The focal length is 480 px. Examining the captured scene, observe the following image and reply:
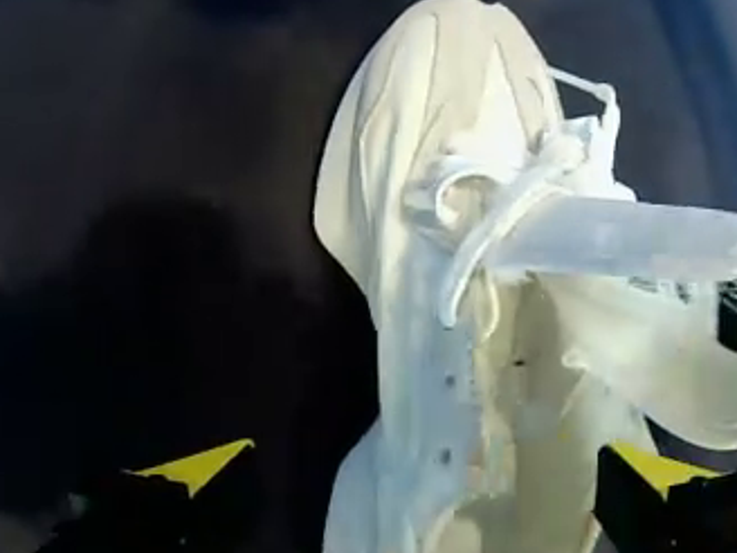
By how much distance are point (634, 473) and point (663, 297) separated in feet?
0.15

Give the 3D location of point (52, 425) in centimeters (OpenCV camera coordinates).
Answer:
(-14.0, 6.4, 16.7)

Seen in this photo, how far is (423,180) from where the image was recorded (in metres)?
0.14

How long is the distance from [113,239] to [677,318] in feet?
0.66

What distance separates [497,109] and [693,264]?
0.337 ft

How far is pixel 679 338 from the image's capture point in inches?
3.80

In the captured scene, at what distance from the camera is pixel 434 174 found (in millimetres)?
136

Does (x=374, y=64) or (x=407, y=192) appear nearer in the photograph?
(x=407, y=192)

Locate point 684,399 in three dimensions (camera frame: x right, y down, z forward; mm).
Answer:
(77, 31, 95)

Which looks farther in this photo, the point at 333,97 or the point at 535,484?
the point at 333,97

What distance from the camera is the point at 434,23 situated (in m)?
0.16

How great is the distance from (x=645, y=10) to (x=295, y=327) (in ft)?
1.08

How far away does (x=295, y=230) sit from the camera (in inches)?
7.84

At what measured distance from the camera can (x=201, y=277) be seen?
188 mm

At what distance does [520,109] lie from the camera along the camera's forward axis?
154 mm

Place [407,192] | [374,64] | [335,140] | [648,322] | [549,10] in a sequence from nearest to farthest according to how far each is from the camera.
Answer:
[648,322], [407,192], [374,64], [335,140], [549,10]

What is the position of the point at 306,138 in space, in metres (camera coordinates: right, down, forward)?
(-0.028, -0.060, 0.200)

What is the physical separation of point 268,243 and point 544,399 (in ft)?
0.41

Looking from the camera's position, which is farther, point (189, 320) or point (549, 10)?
point (549, 10)

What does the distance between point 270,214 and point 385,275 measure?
7.5cm

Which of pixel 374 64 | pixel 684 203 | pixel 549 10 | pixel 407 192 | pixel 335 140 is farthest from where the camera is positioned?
pixel 684 203

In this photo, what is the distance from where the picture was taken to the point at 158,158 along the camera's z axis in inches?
7.20

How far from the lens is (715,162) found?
0.28 metres
